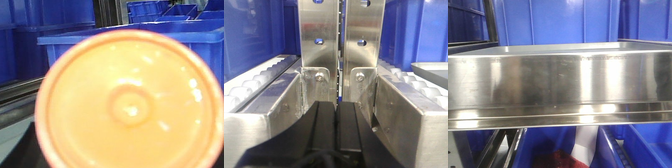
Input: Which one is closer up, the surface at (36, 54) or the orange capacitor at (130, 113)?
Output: the orange capacitor at (130, 113)
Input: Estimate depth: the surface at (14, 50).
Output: roughly 36 inches
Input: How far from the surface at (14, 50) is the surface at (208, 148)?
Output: roughly 35 inches
